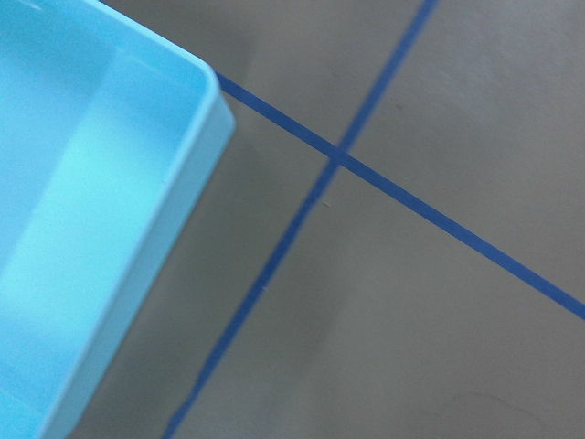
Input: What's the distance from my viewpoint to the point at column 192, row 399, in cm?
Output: 35.6
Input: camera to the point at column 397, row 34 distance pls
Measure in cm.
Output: 32.9
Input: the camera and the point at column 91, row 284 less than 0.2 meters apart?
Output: Nope.
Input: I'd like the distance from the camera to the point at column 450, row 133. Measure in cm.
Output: 32.9
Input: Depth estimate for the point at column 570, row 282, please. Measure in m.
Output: 0.337
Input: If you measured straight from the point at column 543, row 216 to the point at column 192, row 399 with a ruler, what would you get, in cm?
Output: 32.1
